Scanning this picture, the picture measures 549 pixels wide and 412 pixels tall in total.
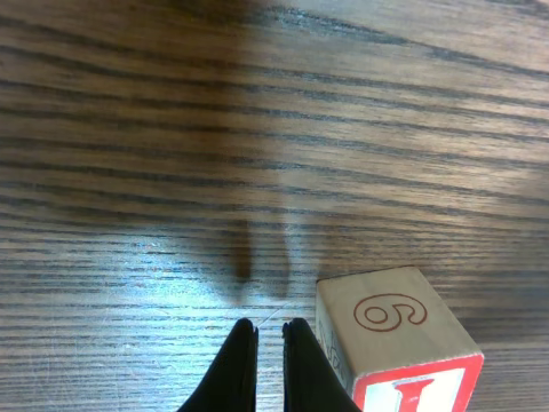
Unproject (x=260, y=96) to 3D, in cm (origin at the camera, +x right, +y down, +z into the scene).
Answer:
(-0.3, -2.2, 7.6)

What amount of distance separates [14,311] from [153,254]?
4.0 cm

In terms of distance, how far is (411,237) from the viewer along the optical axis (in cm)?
10.1

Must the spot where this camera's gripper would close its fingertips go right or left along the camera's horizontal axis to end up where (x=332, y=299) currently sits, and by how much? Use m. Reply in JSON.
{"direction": "right", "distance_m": 0.018}

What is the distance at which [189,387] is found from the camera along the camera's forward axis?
0.117 meters

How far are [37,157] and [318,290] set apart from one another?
74 mm

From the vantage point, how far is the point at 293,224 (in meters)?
0.093

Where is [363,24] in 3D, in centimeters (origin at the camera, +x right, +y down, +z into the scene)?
(1.7, -3.5, 7.2)

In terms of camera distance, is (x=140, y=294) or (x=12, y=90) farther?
(x=140, y=294)

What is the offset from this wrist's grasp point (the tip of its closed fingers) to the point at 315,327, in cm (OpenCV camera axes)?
(1.5, 0.3, 1.7)

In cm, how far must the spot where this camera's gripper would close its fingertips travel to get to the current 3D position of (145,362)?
3.9

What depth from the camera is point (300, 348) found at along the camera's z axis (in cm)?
7.6

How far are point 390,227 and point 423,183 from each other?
1.4 cm

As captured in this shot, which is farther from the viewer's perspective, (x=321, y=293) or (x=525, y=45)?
(x=321, y=293)

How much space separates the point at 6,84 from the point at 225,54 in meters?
0.041

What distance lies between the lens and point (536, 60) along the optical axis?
0.267 feet

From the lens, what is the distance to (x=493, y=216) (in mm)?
102

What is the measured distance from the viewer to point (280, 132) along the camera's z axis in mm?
80

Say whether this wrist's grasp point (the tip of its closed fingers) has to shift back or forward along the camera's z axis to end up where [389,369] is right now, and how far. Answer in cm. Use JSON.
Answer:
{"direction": "back", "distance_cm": 1.7}

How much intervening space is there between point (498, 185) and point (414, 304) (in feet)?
0.124

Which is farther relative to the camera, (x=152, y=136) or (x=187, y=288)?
(x=187, y=288)

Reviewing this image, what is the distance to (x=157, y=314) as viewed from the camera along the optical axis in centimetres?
10.0

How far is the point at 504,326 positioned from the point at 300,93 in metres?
0.110

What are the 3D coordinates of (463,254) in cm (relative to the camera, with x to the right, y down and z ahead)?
(5.4, 1.4, 10.7)

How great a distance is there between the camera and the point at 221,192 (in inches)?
3.35
